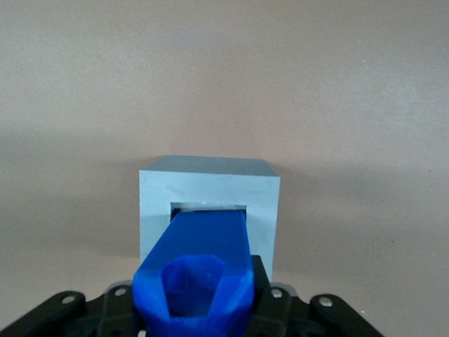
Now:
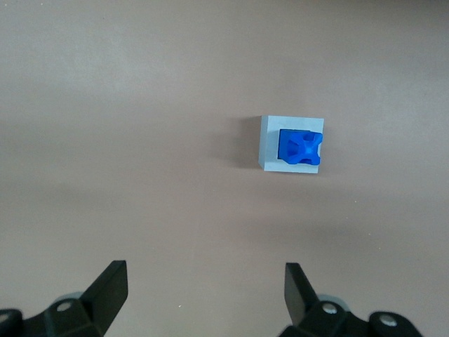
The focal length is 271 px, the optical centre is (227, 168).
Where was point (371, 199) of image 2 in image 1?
[393, 305]
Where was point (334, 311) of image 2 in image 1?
on the gripper
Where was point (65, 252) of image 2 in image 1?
out of view
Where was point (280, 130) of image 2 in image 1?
[172, 210]
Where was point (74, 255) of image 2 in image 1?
out of view
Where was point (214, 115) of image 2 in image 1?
[68, 160]
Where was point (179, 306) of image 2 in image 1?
out of view
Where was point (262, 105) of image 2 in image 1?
[165, 137]
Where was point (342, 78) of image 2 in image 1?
[328, 76]
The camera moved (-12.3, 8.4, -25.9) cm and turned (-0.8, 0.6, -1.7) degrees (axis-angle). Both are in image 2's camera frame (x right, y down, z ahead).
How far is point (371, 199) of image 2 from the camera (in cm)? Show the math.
Same point in image 1: (393, 305)
Lens distortion: small
With the camera's turn undone = (393, 305) rotated by (0.8, -0.6, 1.7) degrees = (384, 304)
Disparity in y = 304 - 199 = 105 px
Pixels from centre = 304 - 168 = 136 px
Depth = (focal length * move down - pixels from centre * move ahead) / disparity = (271 * 8.4 - 136 * (-25.9)) / 105 = (2276.4 - (-3522.4)) / 105 = 5798.8 / 105 = 55.2 cm
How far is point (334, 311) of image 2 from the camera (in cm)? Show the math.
Same point in image 1: it moves with the camera, so can't triangulate
Depth: about 9.3 cm
